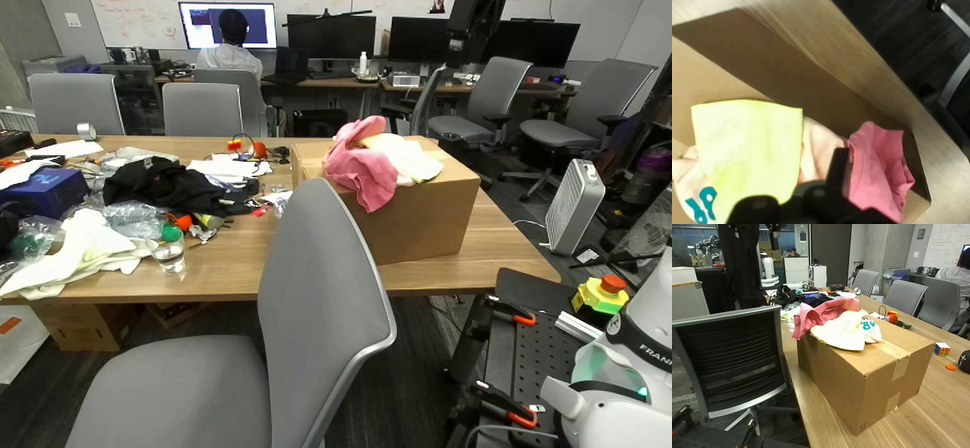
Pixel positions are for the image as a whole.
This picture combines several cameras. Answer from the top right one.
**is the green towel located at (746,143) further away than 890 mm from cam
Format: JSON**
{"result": false}

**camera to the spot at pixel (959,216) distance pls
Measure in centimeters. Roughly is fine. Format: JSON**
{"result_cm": 83}

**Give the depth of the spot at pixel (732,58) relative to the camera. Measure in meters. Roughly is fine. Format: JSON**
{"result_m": 0.51}

